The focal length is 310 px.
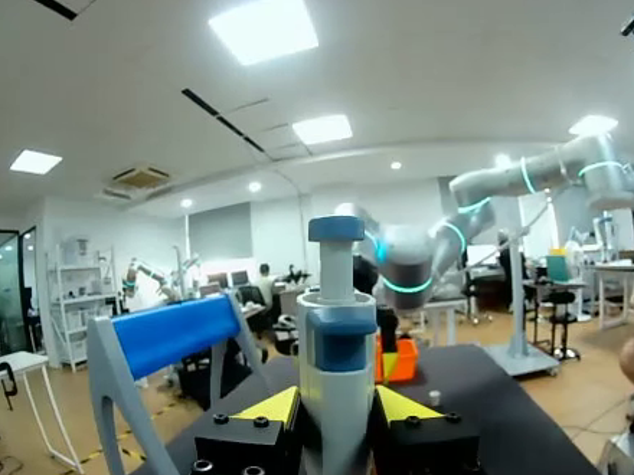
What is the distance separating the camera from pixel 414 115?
3.238 metres

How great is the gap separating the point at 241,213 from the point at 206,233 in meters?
0.847

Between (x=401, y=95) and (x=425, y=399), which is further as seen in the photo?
(x=401, y=95)

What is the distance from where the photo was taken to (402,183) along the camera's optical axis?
218.84 inches

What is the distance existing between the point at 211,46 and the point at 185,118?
3.530 ft

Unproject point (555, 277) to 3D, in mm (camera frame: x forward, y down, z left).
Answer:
(2148, 290, -2156)

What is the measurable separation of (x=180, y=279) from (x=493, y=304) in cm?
488.9

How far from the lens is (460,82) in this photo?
8.084 feet

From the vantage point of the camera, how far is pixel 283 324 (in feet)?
9.388

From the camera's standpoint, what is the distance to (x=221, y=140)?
11.113ft

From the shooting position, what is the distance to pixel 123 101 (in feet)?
6.794

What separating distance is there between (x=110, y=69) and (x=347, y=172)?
3.890m

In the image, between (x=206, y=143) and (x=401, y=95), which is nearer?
(x=401, y=95)

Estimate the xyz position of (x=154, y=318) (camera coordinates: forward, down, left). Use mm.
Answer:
(312, 89, 191)

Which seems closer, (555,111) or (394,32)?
(394,32)

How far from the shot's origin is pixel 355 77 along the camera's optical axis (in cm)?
243.5

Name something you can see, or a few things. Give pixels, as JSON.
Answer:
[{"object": "pipette", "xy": [337, 320]}]

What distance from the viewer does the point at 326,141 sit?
3888 millimetres
